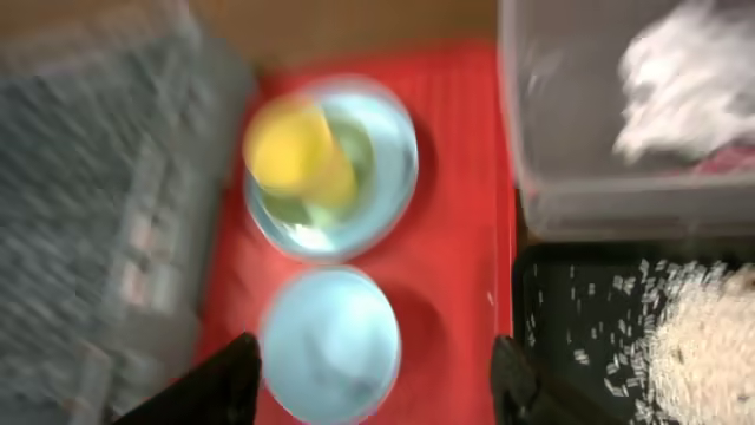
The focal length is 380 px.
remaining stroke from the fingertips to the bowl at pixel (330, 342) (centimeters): 18.8
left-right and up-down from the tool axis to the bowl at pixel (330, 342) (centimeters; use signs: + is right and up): [-3.9, -17.6]
